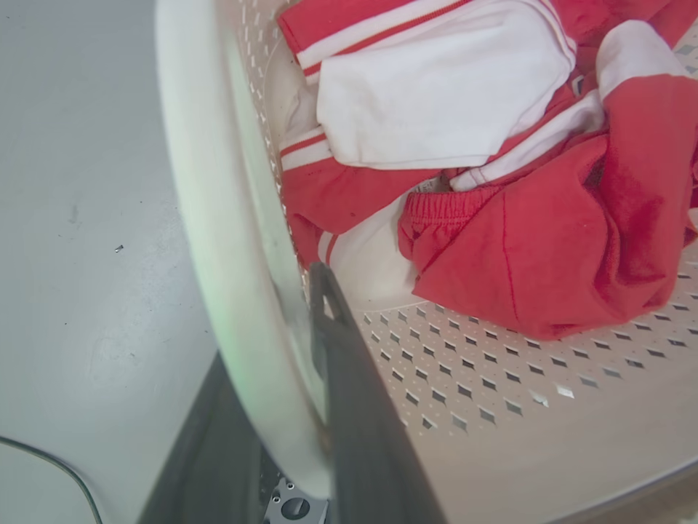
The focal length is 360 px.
Point [608, 253] appears at a camera distance of 0.23 m.
The range from the camera to point [460, 97] is 0.22 m.
The segment joining point [460, 97] and point [651, 271] has a length of 0.15 m.
As far as I can tell, point [550, 215] is 0.23 m from the camera.
Point [649, 112] has a depth from the camera of 0.21 m.
